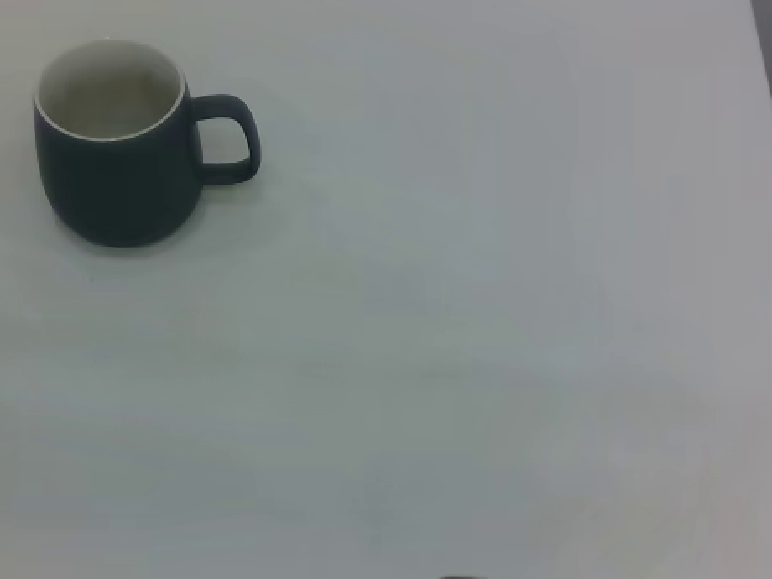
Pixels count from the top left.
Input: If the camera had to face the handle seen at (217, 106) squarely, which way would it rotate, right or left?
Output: left
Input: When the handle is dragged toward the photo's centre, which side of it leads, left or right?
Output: right
